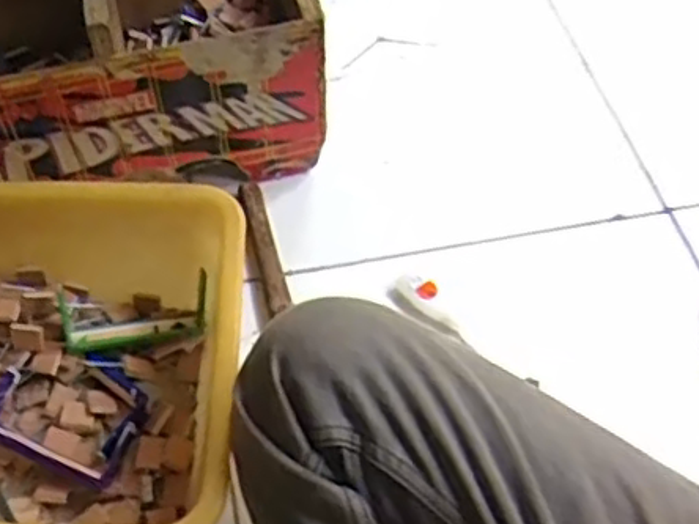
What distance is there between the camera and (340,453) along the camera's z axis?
491mm

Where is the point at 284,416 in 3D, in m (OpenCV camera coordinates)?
(-0.037, 0.086, 0.500)

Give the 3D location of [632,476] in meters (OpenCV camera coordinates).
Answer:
(0.151, 0.116, 0.510)

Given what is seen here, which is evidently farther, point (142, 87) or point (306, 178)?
point (306, 178)

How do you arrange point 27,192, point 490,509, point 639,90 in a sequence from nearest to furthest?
point 490,509 < point 27,192 < point 639,90

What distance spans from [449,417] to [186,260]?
27.2 centimetres

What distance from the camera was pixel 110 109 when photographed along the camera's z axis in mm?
684

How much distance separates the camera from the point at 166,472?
634mm

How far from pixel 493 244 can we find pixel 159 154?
0.300 metres

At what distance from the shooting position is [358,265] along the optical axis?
77.1 cm

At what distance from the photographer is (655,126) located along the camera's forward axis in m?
1.197

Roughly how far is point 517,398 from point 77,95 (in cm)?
39.3

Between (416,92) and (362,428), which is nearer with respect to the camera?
(362,428)

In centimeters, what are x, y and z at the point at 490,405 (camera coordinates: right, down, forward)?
(7.6, 7.8, 50.4)

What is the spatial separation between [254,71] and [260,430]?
311 millimetres

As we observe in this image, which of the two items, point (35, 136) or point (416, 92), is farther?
point (416, 92)

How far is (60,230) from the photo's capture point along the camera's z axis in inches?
25.91

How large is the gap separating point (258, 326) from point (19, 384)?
0.635 ft

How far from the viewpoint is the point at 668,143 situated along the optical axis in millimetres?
1222

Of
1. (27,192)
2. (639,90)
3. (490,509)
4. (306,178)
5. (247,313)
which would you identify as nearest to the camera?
(490,509)

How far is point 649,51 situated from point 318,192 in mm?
511

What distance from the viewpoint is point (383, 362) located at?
503mm

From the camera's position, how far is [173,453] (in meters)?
0.639
